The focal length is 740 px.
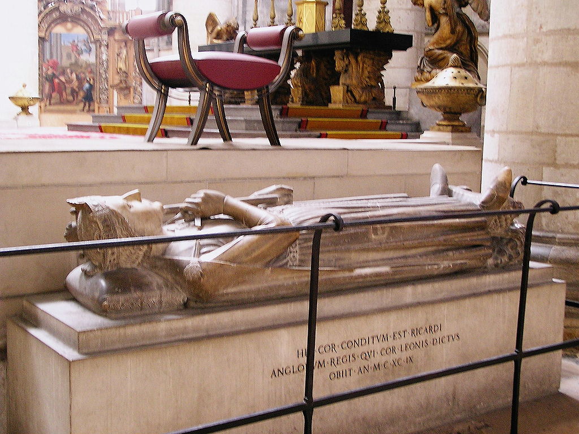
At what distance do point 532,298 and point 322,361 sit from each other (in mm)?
1242

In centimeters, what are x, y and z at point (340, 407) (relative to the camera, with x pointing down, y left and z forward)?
(78, -21, 304)

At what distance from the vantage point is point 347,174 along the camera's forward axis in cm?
438

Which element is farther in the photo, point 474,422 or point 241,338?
point 474,422

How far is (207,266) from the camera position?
2762mm

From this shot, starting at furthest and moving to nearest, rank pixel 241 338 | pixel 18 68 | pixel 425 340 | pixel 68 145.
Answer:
1. pixel 18 68
2. pixel 68 145
3. pixel 425 340
4. pixel 241 338

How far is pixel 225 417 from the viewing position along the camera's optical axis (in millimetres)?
2754

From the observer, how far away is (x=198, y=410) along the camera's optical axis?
269 cm

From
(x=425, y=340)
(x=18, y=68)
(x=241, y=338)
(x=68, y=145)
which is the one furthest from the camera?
(x=18, y=68)

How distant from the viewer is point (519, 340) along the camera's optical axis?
2867 millimetres

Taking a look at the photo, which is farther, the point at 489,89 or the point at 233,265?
the point at 489,89

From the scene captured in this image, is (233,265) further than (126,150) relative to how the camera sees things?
No

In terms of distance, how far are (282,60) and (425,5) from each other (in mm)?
5342

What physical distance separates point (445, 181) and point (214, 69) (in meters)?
1.59

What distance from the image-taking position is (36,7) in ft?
40.4

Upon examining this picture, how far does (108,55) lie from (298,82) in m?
9.03

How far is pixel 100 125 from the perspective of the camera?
7121 millimetres

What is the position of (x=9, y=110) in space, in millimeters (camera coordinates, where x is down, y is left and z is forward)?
(-1691, 4445, 11719)

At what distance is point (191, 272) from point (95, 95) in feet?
50.0

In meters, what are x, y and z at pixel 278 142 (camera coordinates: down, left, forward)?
(-0.47, 0.07, 4.71)

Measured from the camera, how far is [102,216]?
8.68 ft

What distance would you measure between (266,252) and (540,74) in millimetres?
2560

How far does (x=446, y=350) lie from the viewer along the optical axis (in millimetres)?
3332
